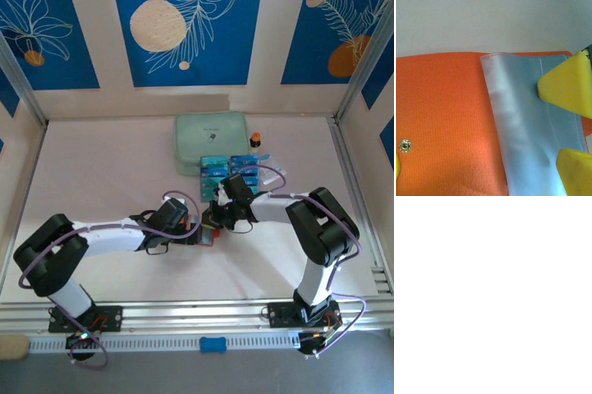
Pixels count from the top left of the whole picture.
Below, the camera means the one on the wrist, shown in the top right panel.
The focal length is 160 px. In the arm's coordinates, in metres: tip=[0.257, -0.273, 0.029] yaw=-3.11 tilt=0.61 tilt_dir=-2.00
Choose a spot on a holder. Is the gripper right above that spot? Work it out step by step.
Holder: pixel (440, 122)
Spot straight below the gripper: (471, 152)
Gap right in the image ≈ -0.019 m
Gap up in the image ≈ 0.021 m
Image right, in the arm's axes = (cos(yaw), sin(yaw)) = (cos(-3.11), sin(-3.11)) = (-1.000, -0.032)
Image up, in the arm's axes = (-sin(yaw), cos(yaw)) = (0.032, -1.000)
Move = gap right × image right + gap up × image up = -0.019 × (-1.000, -0.032) + 0.021 × (0.032, -1.000) = (0.020, -0.020) m
Goal = tip + move = (0.257, -0.273) + (0.020, -0.020) = (0.277, -0.293) m
Length of the move = √(0.020² + (-0.020)²) = 0.028 m
Lined up (within 0.02 m)? 0.028 ≥ 0.02, so no
